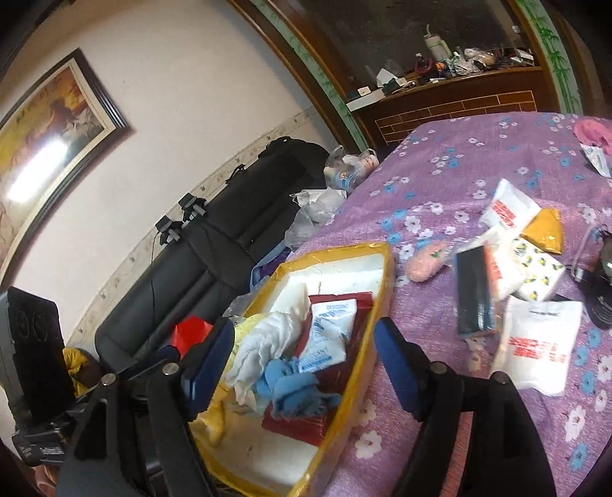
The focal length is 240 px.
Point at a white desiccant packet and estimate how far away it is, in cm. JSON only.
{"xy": [324, 351], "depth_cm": 19.0}
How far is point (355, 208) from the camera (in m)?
0.439
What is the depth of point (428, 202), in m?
0.345
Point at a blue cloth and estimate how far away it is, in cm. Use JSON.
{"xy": [294, 394], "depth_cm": 15.7}
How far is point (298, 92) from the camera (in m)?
1.584
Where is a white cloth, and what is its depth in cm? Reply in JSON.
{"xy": [271, 337], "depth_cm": 22.8}
